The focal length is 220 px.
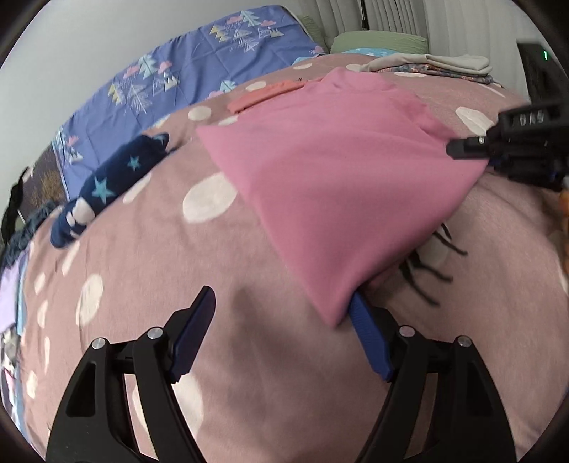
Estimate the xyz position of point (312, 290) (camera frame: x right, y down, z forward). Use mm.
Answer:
(17, 31, 111)

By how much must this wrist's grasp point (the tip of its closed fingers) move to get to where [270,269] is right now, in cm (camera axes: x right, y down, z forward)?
(-0.6, -1.1, 0.7)

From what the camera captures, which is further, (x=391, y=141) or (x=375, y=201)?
(x=391, y=141)

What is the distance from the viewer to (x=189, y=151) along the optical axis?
29.5 centimetres

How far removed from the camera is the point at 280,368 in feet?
0.324

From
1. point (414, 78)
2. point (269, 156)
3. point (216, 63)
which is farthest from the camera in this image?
point (216, 63)

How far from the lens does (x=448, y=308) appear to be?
0.089m

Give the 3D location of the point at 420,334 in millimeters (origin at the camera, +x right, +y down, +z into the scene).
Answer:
(54, 40, 65)

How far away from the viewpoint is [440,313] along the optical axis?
0.292 feet

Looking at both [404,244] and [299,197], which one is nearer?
[404,244]

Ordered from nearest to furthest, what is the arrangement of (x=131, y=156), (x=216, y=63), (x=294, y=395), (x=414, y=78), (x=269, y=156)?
(x=294, y=395) < (x=269, y=156) < (x=414, y=78) < (x=131, y=156) < (x=216, y=63)

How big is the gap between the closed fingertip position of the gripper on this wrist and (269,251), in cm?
2.7

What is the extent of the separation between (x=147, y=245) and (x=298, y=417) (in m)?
0.199

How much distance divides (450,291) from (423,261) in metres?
0.026

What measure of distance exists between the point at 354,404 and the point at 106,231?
338 mm

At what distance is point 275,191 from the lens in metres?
0.128

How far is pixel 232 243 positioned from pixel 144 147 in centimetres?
31.0

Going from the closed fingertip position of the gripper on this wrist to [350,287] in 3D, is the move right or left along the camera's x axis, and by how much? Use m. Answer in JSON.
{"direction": "right", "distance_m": 0.035}

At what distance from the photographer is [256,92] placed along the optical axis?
0.536m

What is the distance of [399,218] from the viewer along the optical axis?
99 mm

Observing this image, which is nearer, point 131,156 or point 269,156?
point 269,156

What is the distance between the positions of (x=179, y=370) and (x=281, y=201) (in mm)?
100

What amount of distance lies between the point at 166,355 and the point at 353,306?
0.286ft

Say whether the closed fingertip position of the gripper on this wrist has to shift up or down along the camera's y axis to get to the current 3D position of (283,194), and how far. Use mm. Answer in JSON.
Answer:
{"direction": "up", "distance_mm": 56}

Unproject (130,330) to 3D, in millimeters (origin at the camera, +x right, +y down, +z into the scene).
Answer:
(-123, 81, 134)

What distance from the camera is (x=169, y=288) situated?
5.92 inches

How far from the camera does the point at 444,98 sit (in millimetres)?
189
